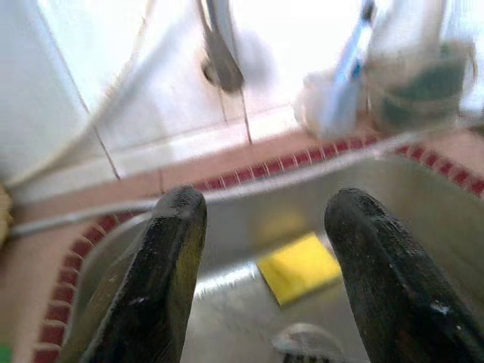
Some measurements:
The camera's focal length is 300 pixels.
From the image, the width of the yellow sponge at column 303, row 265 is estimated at 9.2cm.
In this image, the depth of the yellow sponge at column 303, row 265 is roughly 40.3cm.
